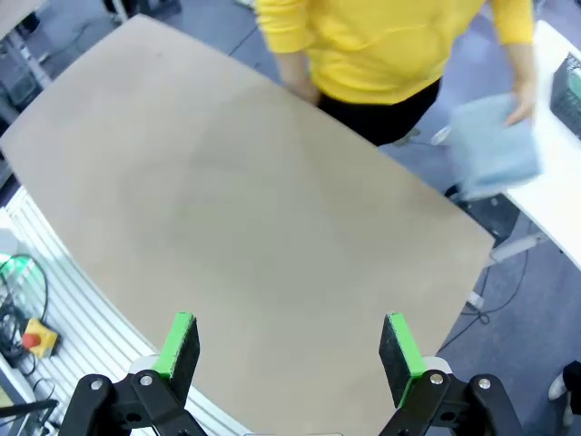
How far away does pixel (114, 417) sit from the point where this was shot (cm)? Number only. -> 8.0
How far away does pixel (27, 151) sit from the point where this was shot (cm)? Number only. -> 64.9
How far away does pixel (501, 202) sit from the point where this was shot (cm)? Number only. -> 117.2
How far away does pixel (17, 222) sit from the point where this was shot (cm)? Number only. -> 71.8
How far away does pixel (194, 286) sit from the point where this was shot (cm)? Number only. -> 57.2
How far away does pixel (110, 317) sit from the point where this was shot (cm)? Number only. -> 66.7
